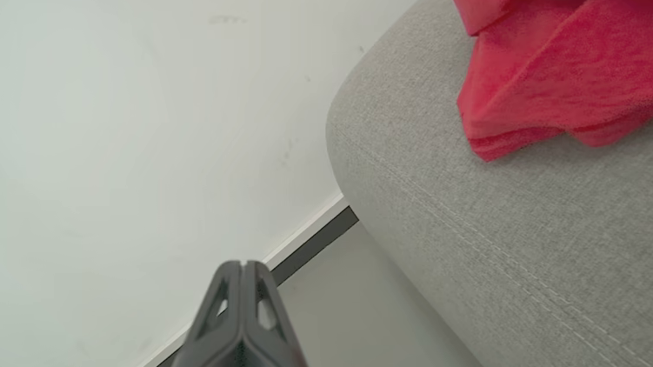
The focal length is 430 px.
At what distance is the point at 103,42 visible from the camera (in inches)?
22.91

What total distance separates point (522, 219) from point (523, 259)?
0.81 inches

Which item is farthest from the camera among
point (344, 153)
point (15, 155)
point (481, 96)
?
point (15, 155)

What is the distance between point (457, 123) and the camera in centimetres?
29.9

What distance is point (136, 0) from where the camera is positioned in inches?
22.80

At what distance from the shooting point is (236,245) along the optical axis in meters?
0.778

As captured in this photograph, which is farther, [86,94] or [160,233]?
[160,233]

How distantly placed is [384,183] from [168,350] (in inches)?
26.41

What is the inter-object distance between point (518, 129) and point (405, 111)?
0.420 ft

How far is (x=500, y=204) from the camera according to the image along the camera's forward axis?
245 millimetres

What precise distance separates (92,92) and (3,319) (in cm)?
47.1

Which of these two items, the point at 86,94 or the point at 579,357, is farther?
the point at 86,94

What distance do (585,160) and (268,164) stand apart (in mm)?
563

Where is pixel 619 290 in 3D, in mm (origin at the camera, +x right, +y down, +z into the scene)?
(116, 43, 184)

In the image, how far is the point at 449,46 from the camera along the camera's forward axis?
1.144 feet

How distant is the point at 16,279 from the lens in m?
0.656

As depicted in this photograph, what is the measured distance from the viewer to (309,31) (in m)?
0.678

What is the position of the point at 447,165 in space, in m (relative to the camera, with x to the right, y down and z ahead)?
(0.074, -0.010, 0.290)

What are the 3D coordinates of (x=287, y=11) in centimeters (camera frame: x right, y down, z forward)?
(-6.1, -24.8, 65.5)

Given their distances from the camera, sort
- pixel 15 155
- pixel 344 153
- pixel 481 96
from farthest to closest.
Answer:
1. pixel 15 155
2. pixel 344 153
3. pixel 481 96

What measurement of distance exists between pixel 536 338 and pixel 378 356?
43.4 cm

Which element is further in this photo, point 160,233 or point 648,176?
point 160,233

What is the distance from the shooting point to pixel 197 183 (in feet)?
2.318
